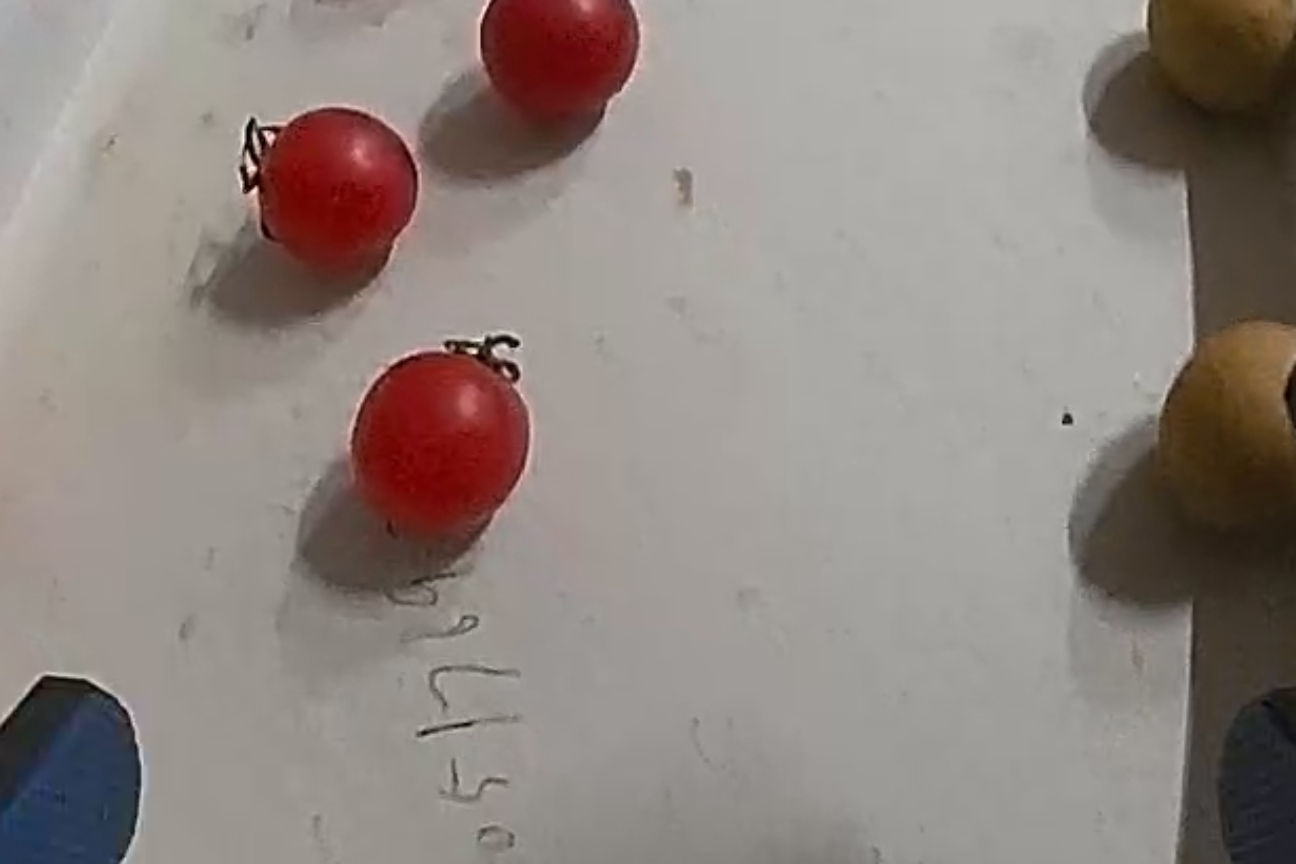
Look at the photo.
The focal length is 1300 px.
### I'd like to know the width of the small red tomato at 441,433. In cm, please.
About 2.2cm, judging by the image.

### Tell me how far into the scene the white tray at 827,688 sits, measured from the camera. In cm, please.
The camera is 15.3cm from the white tray at 827,688.

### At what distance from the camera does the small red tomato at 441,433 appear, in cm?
I'd say 15.1cm.

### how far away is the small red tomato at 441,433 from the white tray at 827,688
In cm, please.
My estimate is 5.6cm.

